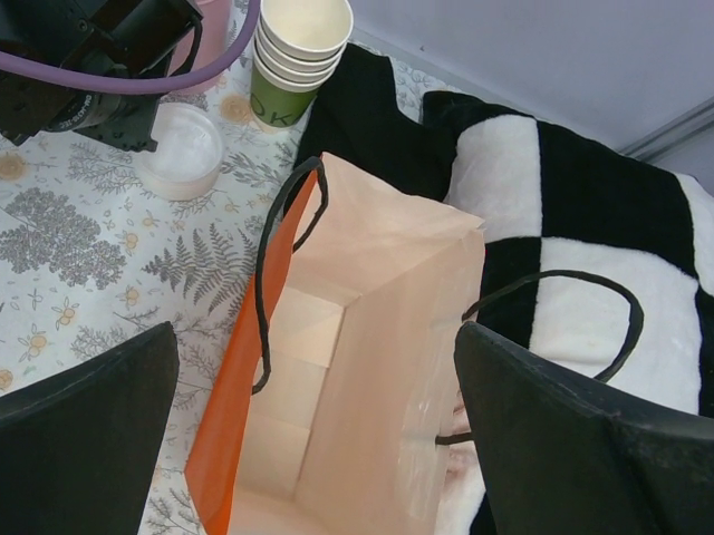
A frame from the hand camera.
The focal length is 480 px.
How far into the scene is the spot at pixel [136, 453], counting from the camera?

11.0 cm

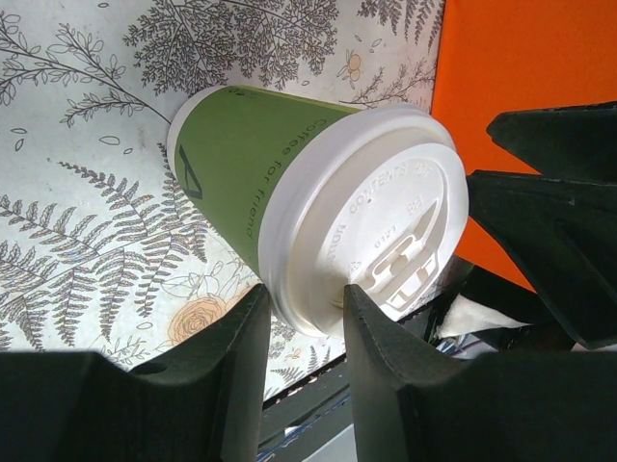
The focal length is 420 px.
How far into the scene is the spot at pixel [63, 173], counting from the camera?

17.8 cm

